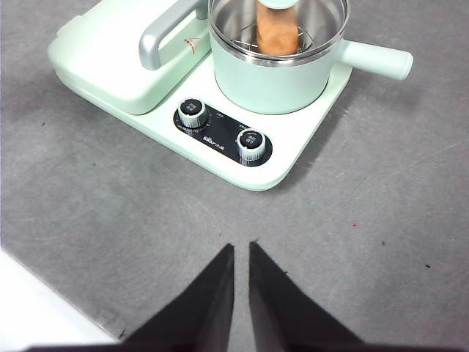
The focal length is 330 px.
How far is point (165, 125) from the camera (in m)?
0.407
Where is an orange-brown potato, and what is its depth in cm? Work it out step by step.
Pixel: (277, 29)
Edges: (257, 27), (297, 27)
Span in pixels = 297 - 257 = 40 px
Real span ~ 4.6 cm
Depth = focal length * real span / span in pixels = 330 * 4.6 / 40 = 37.9 cm
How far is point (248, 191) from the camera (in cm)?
42.7
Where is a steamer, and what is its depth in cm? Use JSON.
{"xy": [275, 77], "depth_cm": 35.8}
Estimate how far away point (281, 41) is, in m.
0.379
